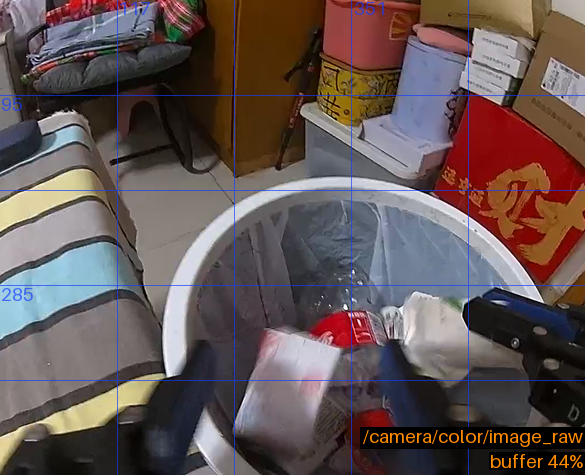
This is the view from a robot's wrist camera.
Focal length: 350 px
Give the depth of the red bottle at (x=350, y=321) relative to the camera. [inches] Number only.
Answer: 9.1
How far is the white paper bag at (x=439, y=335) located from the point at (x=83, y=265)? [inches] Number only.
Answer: 8.2
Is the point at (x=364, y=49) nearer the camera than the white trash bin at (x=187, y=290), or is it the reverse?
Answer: white trash bin at (x=187, y=290)
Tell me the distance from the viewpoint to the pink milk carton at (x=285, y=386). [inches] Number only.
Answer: 5.9
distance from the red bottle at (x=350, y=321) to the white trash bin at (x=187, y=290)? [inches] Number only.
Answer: 4.6
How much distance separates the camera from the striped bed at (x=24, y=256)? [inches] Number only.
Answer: 7.2
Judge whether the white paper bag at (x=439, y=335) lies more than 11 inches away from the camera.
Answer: No
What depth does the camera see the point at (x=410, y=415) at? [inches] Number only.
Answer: 3.1
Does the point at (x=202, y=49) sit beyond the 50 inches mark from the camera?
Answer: No
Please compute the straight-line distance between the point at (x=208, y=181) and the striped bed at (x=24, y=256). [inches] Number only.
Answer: 35.8
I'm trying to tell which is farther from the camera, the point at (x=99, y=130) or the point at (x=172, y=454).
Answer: point at (x=99, y=130)
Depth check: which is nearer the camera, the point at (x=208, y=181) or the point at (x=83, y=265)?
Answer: point at (x=83, y=265)
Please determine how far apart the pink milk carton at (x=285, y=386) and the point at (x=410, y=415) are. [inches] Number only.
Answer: 3.2
